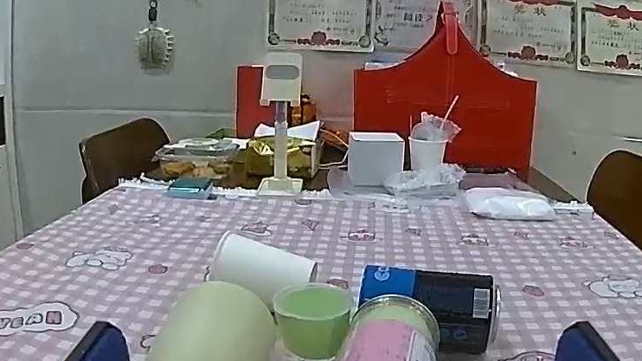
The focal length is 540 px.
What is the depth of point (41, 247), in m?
0.583
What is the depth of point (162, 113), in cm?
142.5
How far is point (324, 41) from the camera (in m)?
1.351
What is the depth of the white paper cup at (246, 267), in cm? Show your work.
Physical span: about 8.0 cm
Edge pixels: (212, 255), (296, 286)
Span in pixels = sqrt((296 - 212)^2 + (286 - 255)^2) = 90 px
Depth = focal length * physical span / span in pixels = 540 * 8.0 / 90 = 48.0 cm
